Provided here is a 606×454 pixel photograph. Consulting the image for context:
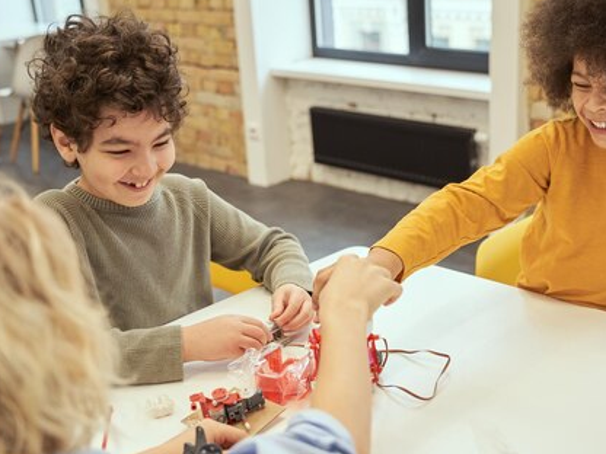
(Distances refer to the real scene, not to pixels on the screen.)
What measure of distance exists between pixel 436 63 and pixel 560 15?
101 inches

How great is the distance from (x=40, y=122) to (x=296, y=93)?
3.13 metres

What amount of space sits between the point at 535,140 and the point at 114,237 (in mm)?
870

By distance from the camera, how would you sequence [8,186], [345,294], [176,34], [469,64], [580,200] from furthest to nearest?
1. [176,34]
2. [469,64]
3. [580,200]
4. [345,294]
5. [8,186]

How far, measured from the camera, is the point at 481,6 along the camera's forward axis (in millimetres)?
3879

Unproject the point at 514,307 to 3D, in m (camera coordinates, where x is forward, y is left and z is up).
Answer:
(1.47, -0.40, -0.15)

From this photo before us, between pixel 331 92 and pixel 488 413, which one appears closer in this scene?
pixel 488 413

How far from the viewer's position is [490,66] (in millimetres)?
3463

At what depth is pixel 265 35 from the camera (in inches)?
178

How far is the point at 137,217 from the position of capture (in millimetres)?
1603

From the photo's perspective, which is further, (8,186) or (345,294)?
(345,294)

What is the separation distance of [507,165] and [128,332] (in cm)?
82

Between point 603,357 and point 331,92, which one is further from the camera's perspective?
point 331,92

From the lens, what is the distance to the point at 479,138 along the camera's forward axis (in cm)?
379

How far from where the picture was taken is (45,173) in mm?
5333

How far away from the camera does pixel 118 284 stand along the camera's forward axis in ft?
5.19

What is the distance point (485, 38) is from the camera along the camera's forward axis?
3.92 meters

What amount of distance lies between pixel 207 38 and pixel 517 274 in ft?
11.2

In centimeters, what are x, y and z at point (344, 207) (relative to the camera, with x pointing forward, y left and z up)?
(426, -22, 11)

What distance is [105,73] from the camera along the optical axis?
1.50 m

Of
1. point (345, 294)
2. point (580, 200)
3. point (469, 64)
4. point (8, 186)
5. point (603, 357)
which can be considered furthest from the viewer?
point (469, 64)

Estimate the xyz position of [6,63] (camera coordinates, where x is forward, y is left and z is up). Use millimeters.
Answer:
(6509, 2354, 1300)

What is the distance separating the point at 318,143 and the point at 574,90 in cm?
308
